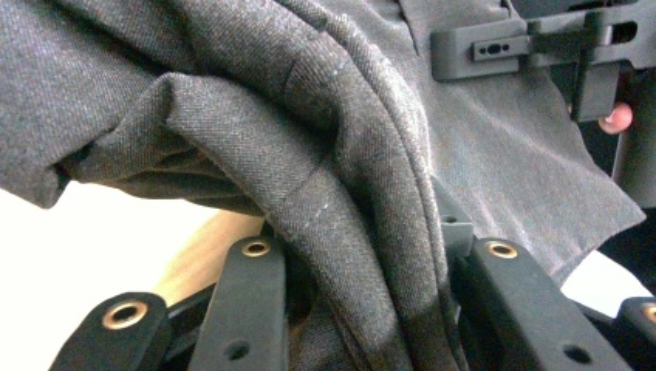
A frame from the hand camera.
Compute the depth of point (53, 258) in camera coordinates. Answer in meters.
0.153 m
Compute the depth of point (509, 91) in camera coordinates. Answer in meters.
0.176 m
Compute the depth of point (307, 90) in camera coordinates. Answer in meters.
0.067 m
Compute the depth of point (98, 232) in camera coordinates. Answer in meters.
0.166 m
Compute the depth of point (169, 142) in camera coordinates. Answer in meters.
0.072 m
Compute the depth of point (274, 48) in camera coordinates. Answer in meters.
0.064 m
